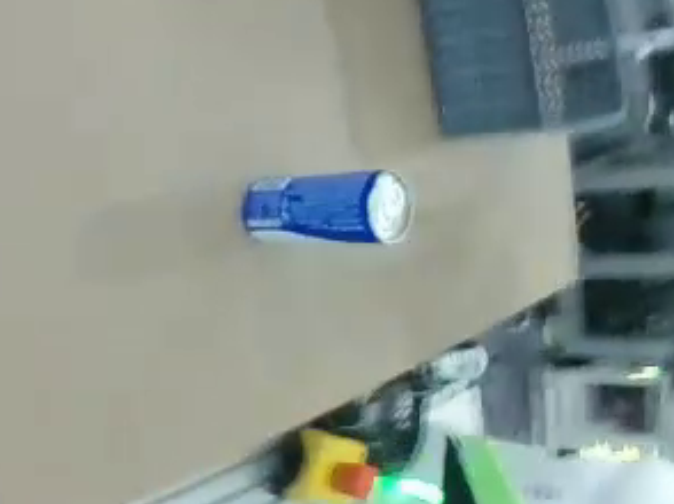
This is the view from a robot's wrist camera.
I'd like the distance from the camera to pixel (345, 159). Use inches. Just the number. 29.6
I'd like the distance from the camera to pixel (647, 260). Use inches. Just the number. 100.4
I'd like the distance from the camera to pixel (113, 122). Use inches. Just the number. 22.3
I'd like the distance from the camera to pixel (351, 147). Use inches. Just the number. 29.9
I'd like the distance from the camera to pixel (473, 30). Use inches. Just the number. 32.0
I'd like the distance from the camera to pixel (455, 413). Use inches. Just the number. 43.7
